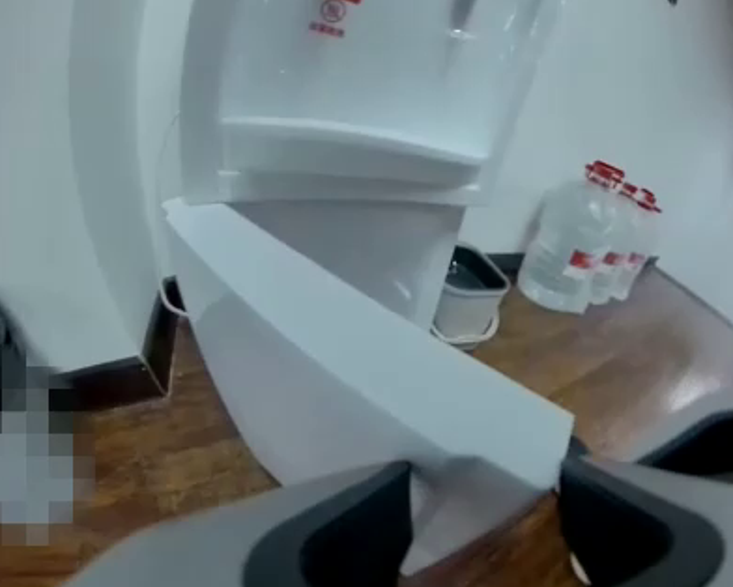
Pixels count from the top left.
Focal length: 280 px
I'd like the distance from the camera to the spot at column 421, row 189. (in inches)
around 10.1in
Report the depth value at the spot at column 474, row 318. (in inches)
around 21.5in
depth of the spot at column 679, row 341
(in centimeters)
around 71.6cm
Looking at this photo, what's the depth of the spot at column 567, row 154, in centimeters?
around 73.9cm
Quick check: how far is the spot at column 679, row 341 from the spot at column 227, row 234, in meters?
around 1.536m
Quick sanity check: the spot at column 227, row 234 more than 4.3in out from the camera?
yep
